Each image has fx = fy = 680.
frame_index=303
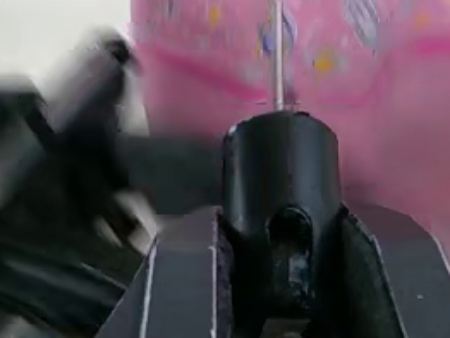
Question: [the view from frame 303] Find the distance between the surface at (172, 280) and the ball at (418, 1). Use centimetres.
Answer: 11.3

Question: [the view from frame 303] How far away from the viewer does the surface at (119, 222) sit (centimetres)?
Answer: 19.4

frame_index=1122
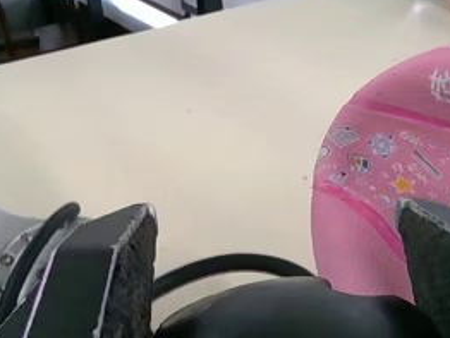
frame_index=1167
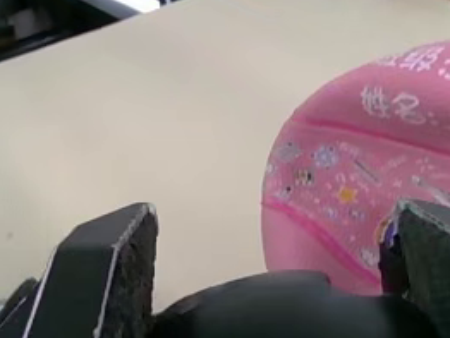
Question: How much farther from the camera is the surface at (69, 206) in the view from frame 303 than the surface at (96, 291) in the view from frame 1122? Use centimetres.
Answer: 10.6

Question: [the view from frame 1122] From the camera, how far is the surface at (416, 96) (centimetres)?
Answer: 26.4

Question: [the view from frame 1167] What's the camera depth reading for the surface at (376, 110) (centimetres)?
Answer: 26.7

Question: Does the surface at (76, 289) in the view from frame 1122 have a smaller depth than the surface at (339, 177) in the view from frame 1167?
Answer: Yes

